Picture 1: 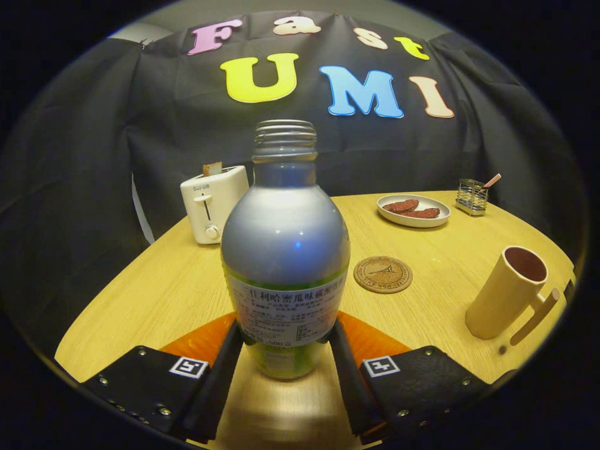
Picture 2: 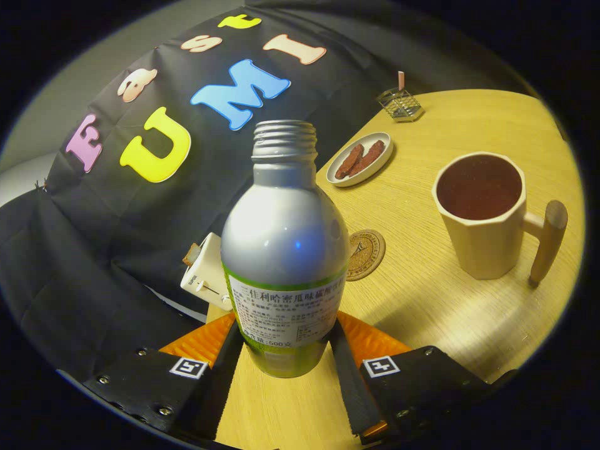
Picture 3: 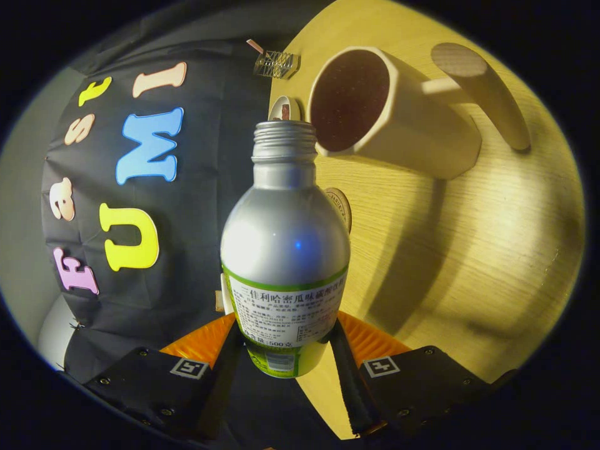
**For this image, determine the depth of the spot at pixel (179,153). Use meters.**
0.620 meters

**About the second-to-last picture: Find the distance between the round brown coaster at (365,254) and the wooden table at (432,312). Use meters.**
0.152 meters

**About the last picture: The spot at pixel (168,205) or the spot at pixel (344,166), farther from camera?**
The spot at pixel (168,205)

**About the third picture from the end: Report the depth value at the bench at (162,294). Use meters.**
0.253 meters

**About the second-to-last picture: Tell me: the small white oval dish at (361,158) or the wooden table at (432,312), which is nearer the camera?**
The wooden table

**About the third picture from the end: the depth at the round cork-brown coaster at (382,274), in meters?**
0.277 meters

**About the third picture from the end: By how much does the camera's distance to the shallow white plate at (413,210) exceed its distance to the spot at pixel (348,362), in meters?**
0.427 meters

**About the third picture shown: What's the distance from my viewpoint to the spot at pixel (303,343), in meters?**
0.097 meters

